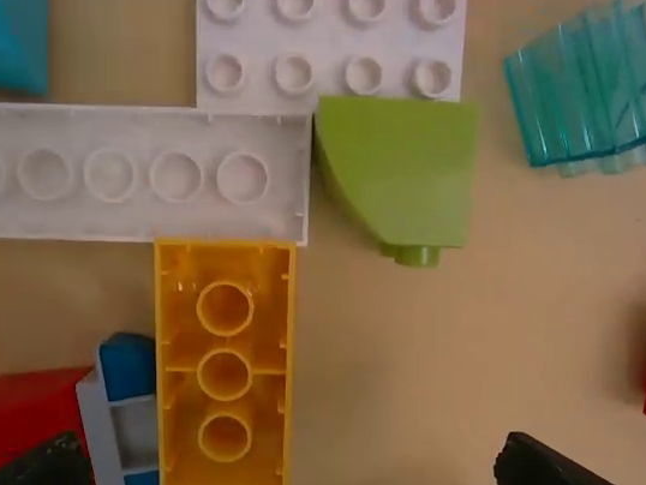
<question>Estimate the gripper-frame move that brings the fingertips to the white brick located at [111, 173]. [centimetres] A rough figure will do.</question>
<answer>Left: 4 cm, then up: 5 cm, then forward: 5 cm.</answer>
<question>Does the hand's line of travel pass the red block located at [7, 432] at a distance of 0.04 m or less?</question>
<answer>No.</answer>
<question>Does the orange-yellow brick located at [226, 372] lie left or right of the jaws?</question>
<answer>Left.</answer>
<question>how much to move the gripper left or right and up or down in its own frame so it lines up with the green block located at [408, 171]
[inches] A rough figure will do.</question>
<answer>Right: 1 in, then up: 2 in.</answer>
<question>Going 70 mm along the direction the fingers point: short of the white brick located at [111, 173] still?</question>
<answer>No.</answer>
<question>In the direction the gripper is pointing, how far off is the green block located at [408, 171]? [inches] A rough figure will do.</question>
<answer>1 in.</answer>
